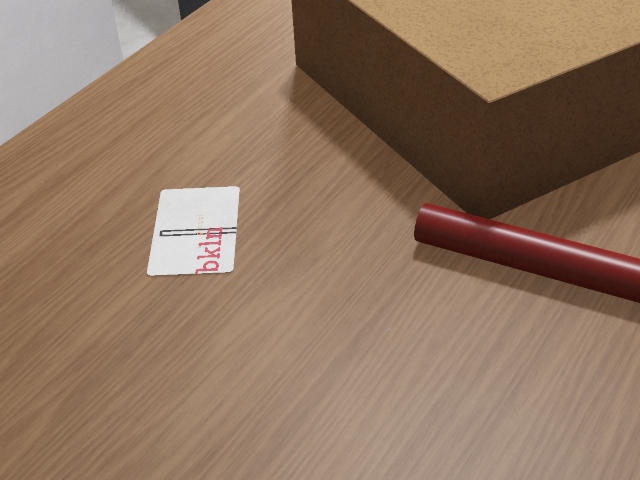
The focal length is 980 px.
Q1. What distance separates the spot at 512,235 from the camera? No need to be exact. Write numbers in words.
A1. Fifty-nine centimetres

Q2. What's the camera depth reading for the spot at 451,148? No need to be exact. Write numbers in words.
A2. Sixty-three centimetres

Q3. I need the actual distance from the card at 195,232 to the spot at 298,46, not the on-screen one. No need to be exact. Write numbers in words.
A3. Twenty-one centimetres

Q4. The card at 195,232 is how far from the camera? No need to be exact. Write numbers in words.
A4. Sixty-four centimetres

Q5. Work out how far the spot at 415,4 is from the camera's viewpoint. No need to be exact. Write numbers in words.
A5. Sixty-six centimetres

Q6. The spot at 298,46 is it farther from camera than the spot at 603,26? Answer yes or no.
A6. Yes

